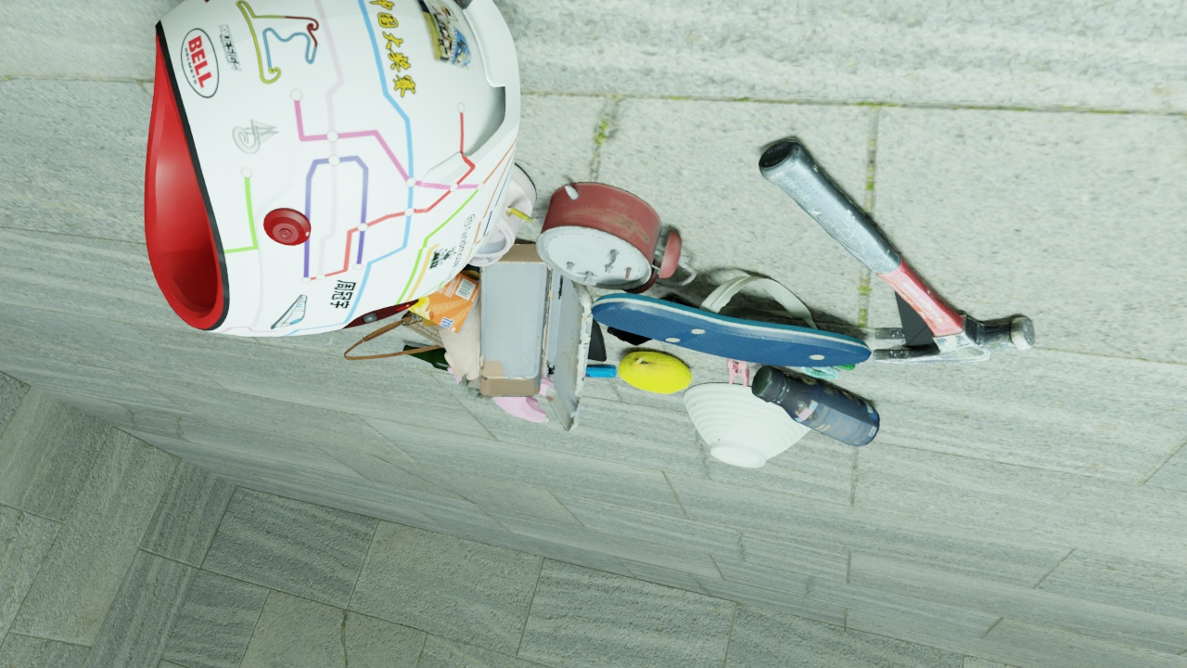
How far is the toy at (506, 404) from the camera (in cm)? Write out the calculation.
Edge pixels: (448, 371), (551, 383)
True size ≈ 14.2 cm
Size in the image = √((551 - 448)² + (383 - 371)²) = 104 px
Focal length ≈ 850 px
Distance = focal length × true size / size in the image = 850 × 14.2 / 104 = 116.1 cm
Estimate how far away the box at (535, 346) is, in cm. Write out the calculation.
Edge pixels: (516, 244), (569, 429)
True size ≈ 20.9 cm
Size in the image = √((569 - 516)² + (429 - 244)²) = 192 px
Distance = focal length × true size / size in the image = 850 × 20.9 / 192 = 92.5 cm
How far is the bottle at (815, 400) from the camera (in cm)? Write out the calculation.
Edge pixels: (754, 376), (877, 431)
True size ≈ 16.0 cm
Size in the image = √((877 - 754)² + (431 - 376)²) = 135 px
Distance = focal length × true size / size in the image = 850 × 16.0 / 135 = 100.7 cm
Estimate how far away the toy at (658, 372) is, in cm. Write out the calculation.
Edge pixels: (619, 363), (691, 380)
True size ≈ 9.3 cm
Size in the image = √((691 - 619)² + (380 - 363)²) = 74 px
Distance = focal length × true size / size in the image = 850 × 9.3 / 74 = 106.8 cm
